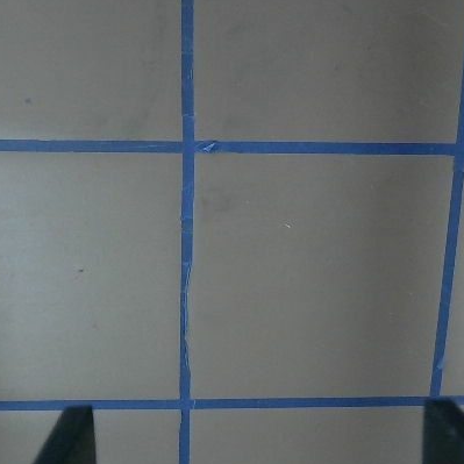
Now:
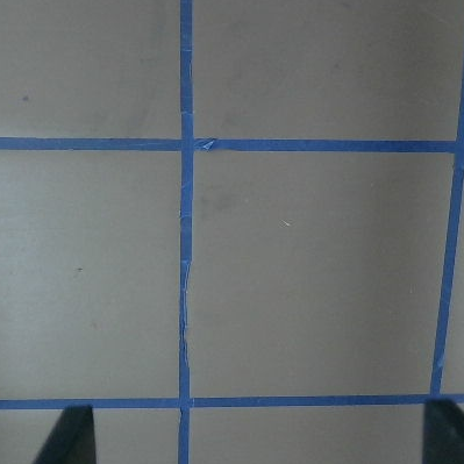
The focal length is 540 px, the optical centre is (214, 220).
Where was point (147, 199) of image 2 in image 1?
[148, 201]
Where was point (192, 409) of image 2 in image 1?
[192, 411]
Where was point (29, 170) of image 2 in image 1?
[31, 172]
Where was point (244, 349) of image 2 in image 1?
[245, 351]
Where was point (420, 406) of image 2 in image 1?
[420, 408]
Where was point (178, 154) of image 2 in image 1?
[179, 156]
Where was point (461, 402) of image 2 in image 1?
[461, 404]
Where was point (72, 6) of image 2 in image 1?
[74, 9]
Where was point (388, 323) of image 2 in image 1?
[389, 325]
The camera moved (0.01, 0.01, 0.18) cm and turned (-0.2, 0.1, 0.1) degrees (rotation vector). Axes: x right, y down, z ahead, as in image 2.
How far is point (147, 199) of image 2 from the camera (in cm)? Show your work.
Same point in image 1: (148, 201)
Lens distortion: small
Corrected for the turn = (148, 201) rotated by (0.2, -0.1, -0.1) degrees = (147, 199)
Parallax in x = 147 - 147 = 0 px, too small to triangulate
Depth by eye ≈ 46.2 cm
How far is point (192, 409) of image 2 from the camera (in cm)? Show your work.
Same point in image 1: (192, 411)
Lens distortion: small
Corrected for the turn = (192, 411) rotated by (0.2, -0.1, -0.1) degrees = (191, 409)
Parallax in x = 191 - 192 = -1 px, too small to triangulate
Depth by eye ≈ 50.2 cm
